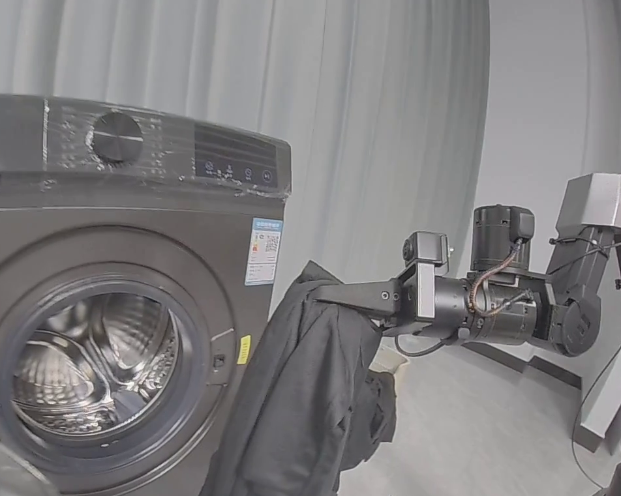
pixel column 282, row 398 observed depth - 26.9 centimeters
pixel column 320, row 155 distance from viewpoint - 124.4 centimeters
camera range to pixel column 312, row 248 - 130.7 centimeters
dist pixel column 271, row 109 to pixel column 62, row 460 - 108.8 centimeters
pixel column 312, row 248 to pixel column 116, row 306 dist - 78.7 centimeters
